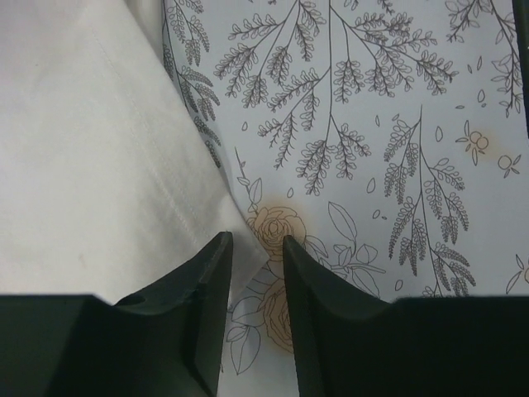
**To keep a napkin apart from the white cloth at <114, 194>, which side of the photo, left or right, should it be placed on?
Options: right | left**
right

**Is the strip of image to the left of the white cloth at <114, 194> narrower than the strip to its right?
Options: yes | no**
yes

